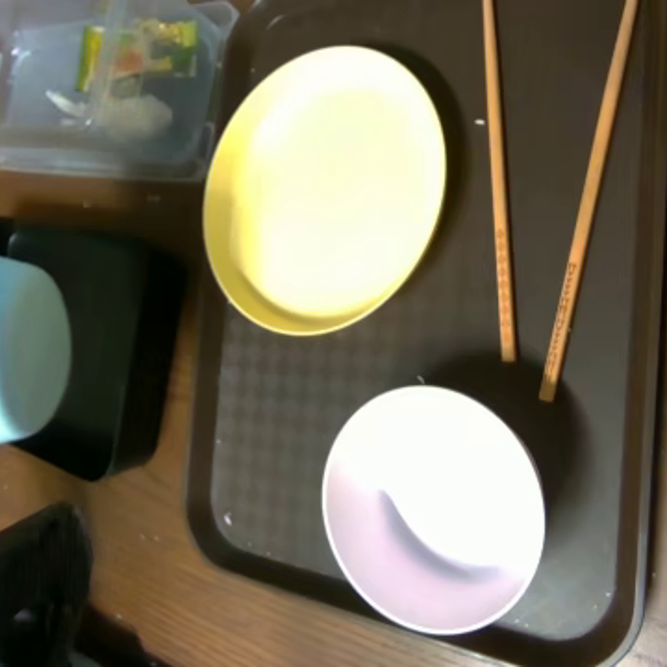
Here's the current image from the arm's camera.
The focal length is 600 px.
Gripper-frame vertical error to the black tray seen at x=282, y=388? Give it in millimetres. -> down: 131 mm
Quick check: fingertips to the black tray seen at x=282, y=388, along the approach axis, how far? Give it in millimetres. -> approx. 278 mm
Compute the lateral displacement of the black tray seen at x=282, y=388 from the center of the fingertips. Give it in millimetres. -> left: 63 mm
